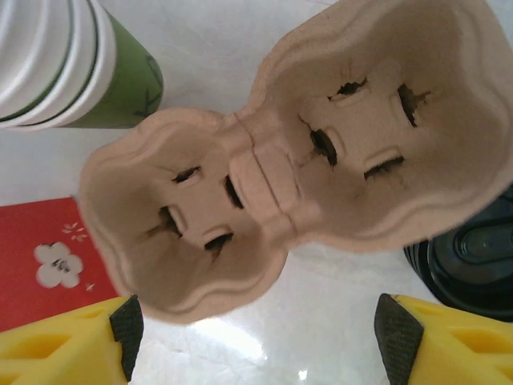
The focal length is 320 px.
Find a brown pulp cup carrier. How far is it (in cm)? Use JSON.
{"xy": [369, 142], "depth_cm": 17.2}
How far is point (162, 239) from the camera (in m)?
0.198
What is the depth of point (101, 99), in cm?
17.0
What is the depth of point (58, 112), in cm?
15.4
